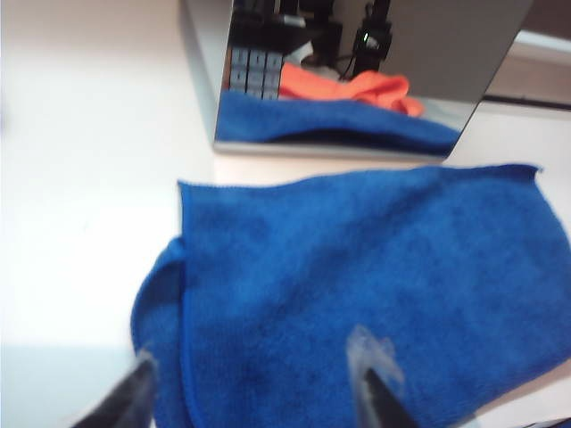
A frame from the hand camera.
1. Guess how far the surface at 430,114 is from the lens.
0.306 metres
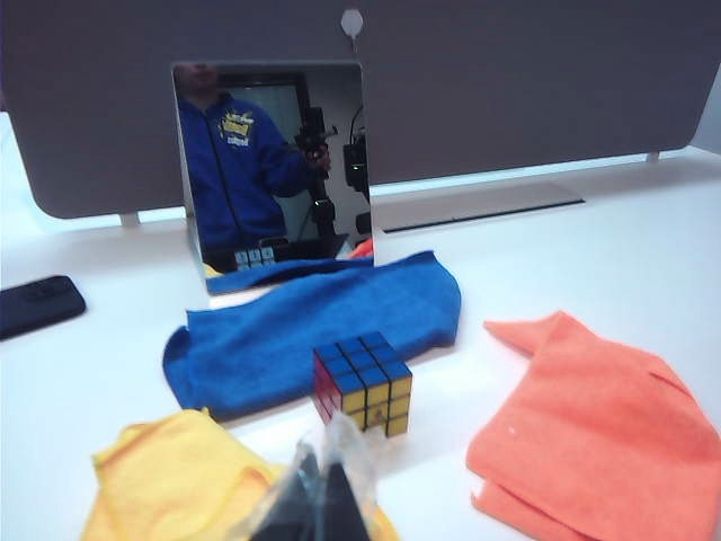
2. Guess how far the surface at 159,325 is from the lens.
0.504 metres
